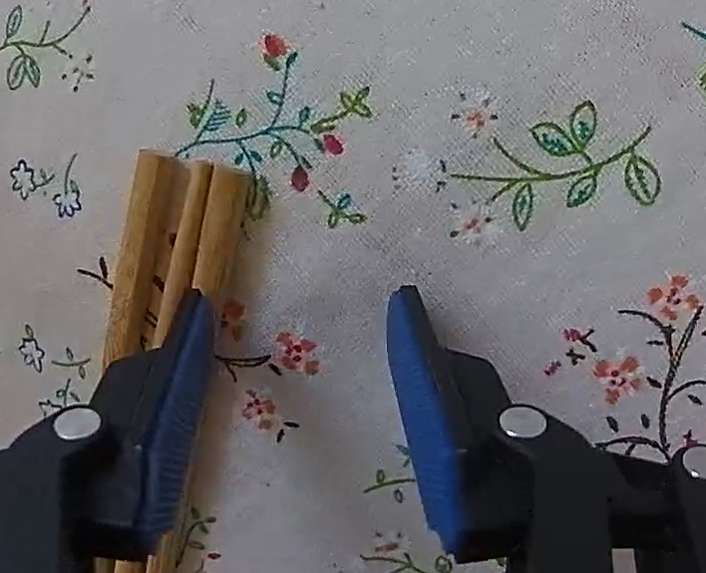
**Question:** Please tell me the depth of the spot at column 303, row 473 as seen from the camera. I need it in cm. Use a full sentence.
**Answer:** The z-distance from the camera to the spot at column 303, row 473 is 14.3 cm.

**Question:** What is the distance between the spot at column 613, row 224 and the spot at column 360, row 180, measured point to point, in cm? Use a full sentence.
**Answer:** The Euclidean distance from the spot at column 613, row 224 to the spot at column 360, row 180 measures 5.3 cm.

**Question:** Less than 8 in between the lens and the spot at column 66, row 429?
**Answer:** Yes.

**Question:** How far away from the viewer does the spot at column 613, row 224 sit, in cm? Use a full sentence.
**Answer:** In this image, the depth of the spot at column 613, row 224 is roughly 11.6 cm.

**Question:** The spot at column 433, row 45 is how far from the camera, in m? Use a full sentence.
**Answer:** The range from the camera to the spot at column 433, row 45 is 0.115 m.

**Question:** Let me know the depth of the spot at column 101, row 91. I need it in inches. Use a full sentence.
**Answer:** The estimated depth of the spot at column 101, row 91 from the camera is 5.1 in.

